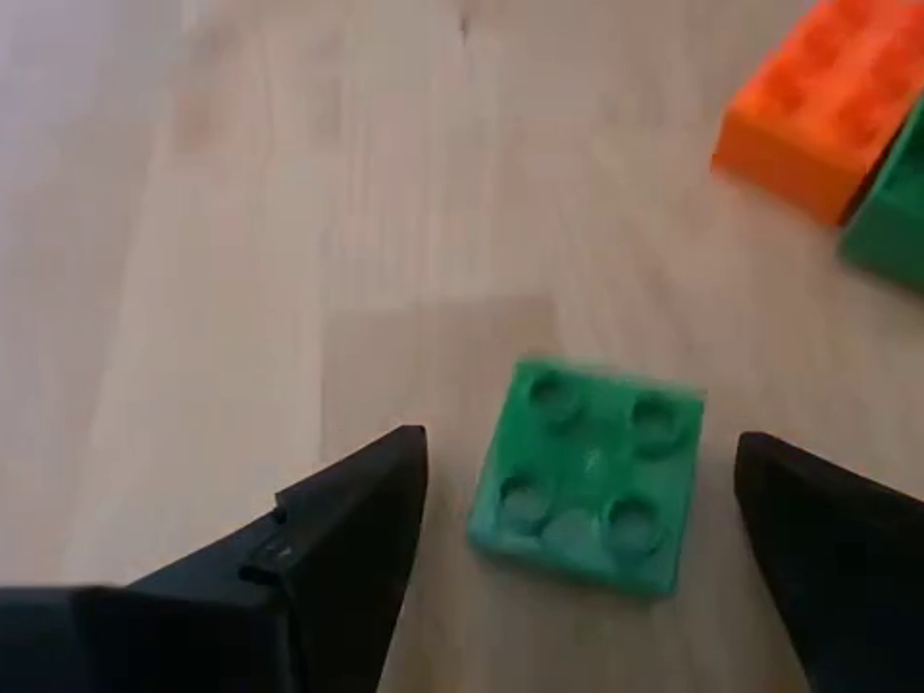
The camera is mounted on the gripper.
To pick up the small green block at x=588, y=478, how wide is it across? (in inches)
It measures about 1.3 inches.
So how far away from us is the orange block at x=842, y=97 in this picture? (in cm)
It's 12.6 centimeters away.
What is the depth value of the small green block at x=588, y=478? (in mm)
Around 101 millimeters.
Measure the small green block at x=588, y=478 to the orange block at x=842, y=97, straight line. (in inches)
Just about 3.7 inches.
